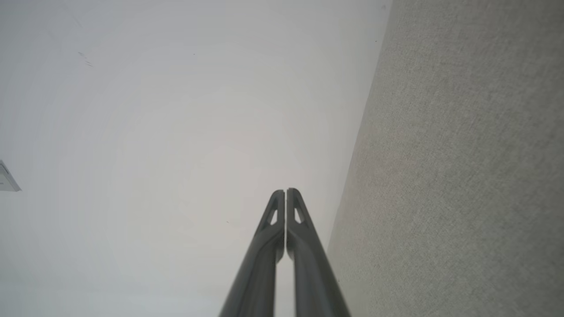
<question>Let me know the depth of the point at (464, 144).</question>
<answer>around 16.3 centimetres</answer>
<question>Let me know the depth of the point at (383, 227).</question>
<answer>around 28.0 centimetres</answer>
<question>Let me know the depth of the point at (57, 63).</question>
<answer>around 45.7 centimetres</answer>
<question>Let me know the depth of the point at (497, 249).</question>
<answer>around 13.5 centimetres</answer>
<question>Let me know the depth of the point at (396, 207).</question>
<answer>around 25.0 centimetres</answer>
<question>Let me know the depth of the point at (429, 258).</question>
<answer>around 19.3 centimetres</answer>
